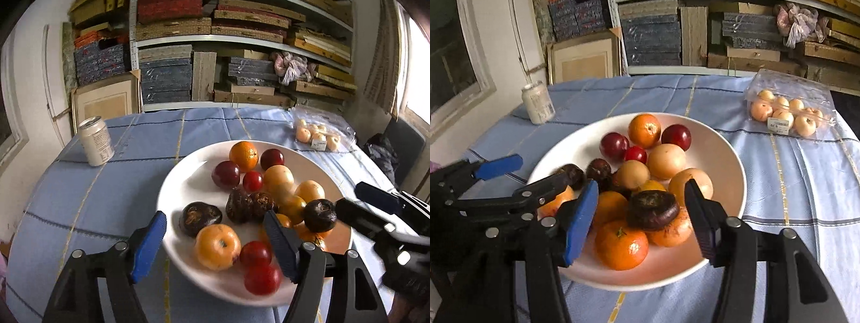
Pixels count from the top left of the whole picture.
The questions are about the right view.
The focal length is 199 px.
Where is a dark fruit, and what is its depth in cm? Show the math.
Location: (652, 210)
Opposite edges: (626, 210), (679, 210)
Apparent size = 679 - 626 = 53 px
Physical size: about 4.1 cm
Distance from the camera = focal length * physical size / apparent size = 199 * 4.1 / 53 = 15.4 cm
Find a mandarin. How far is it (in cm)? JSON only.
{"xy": [621, 245], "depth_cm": 13.7}
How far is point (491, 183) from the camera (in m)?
0.27
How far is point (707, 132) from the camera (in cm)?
25.6
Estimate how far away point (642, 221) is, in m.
0.14
